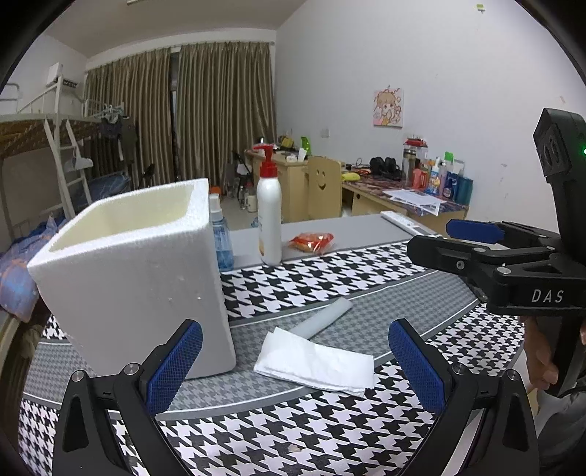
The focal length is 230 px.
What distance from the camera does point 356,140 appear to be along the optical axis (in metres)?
1.69

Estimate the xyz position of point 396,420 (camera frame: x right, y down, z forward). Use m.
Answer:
(0.097, 0.157, 0.156)

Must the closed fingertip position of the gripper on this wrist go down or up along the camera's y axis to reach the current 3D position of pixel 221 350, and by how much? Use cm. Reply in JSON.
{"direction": "down", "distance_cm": 5.2}

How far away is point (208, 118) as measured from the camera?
2903mm

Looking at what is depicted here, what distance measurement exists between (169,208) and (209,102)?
11.923 ft

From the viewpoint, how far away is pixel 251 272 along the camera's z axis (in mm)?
370

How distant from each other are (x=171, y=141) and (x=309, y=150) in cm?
222.8

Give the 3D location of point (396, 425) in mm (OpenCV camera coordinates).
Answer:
(96, 160, 151)

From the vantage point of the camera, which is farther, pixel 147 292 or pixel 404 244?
pixel 404 244

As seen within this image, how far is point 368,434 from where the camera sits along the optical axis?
147 millimetres

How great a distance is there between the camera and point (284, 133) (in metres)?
3.07

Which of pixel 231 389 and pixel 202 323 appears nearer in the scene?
pixel 202 323

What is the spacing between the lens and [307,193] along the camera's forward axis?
1.48m

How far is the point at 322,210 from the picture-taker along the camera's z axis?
4.280ft

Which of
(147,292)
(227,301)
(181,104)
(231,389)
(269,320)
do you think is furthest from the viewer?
(181,104)

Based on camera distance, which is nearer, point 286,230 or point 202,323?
point 202,323

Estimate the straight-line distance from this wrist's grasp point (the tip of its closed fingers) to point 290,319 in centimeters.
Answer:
15.8

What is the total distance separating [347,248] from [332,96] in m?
2.09

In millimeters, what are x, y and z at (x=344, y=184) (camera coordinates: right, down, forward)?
(244, -346, 1058)

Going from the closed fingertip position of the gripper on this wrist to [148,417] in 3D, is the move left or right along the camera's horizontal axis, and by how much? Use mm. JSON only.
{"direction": "left", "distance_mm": 43}

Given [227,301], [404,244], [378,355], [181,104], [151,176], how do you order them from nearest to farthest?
[378,355]
[227,301]
[404,244]
[151,176]
[181,104]

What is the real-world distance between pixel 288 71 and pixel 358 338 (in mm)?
3590

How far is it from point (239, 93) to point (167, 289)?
388.9 cm

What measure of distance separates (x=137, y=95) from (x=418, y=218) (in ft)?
13.17

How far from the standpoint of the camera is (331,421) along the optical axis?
16.3cm

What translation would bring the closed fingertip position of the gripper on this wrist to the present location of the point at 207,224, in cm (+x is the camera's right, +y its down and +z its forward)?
(-5.5, -5.4, 0.4)

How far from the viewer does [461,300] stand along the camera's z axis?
30.2cm
